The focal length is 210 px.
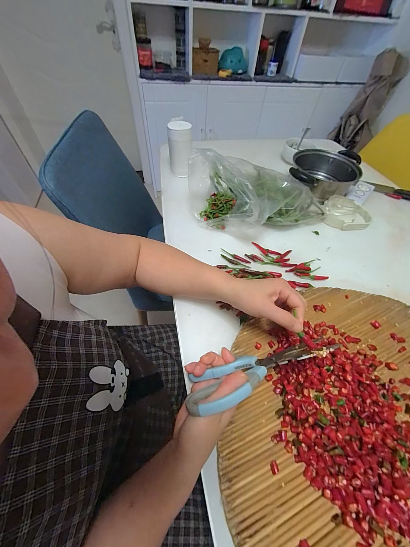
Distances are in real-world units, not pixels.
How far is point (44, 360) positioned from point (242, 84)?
5.705 feet

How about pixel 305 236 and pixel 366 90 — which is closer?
pixel 305 236

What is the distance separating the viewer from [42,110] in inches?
58.70

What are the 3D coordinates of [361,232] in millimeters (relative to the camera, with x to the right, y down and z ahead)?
(413, -108, 557)

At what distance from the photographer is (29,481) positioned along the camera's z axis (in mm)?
188

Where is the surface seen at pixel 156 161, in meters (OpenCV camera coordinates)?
(-0.369, -0.857, 1.618)

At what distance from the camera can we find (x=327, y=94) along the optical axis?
56.30 inches

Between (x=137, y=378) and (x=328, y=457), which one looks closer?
(x=328, y=457)

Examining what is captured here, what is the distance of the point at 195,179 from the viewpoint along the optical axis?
0.538 metres

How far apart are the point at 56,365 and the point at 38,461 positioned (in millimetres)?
83

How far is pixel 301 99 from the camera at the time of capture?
1.446m

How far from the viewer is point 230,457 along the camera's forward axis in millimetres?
263

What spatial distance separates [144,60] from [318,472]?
5.776ft

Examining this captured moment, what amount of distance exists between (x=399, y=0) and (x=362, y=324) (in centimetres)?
194.2

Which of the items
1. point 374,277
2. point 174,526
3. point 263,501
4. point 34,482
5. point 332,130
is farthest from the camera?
point 332,130

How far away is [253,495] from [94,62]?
2.082m

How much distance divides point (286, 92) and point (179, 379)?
71.57 inches

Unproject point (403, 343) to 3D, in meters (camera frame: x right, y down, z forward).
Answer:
(0.339, 0.120, 0.362)

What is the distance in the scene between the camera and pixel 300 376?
311 mm

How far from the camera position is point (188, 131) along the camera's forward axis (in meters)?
0.581

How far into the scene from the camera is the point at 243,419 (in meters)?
0.288

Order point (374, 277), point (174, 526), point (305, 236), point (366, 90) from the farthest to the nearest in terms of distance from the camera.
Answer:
point (366, 90), point (305, 236), point (374, 277), point (174, 526)

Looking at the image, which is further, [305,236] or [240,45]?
[240,45]
